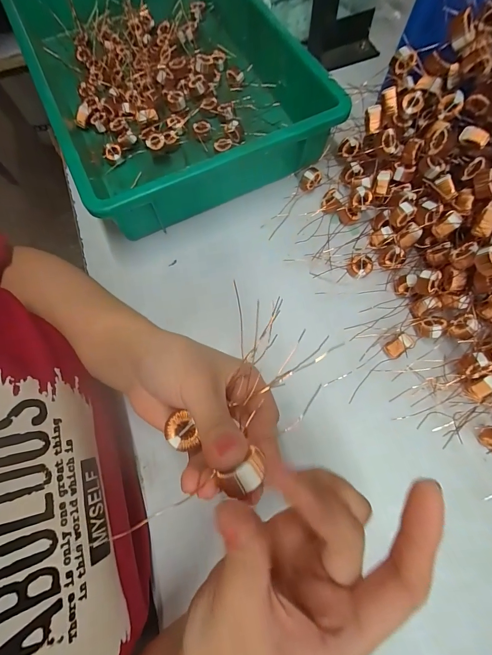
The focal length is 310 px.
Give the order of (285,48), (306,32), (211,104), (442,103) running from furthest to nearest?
(306,32)
(211,104)
(285,48)
(442,103)

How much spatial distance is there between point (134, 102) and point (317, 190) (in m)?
0.266

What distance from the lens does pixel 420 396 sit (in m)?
0.295

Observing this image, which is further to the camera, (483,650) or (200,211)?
(200,211)

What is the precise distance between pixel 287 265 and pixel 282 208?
0.074 meters

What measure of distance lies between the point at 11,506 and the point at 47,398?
0.058 metres

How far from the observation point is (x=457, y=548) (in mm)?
260

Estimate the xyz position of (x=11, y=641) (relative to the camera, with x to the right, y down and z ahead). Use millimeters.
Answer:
(-109, 145, 145)

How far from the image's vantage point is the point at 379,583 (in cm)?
13.2

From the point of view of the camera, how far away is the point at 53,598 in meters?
0.162

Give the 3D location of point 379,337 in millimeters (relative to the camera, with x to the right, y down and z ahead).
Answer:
(135, 10, 317)

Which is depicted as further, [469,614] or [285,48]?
[285,48]

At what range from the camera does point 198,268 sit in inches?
14.07

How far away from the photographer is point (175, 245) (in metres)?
0.364

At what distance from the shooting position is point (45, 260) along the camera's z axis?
278 millimetres

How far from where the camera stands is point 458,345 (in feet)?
0.985

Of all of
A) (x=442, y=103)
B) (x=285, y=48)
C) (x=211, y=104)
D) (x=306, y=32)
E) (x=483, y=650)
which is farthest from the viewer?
(x=306, y=32)

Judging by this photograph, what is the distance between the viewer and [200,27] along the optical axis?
479 mm

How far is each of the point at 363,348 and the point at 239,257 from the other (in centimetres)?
16.7

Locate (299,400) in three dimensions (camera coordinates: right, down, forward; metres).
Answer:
(0.051, 0.070, 0.301)

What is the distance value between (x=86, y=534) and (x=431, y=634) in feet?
0.874

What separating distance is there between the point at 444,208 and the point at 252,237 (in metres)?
0.193

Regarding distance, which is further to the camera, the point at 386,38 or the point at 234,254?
the point at 386,38
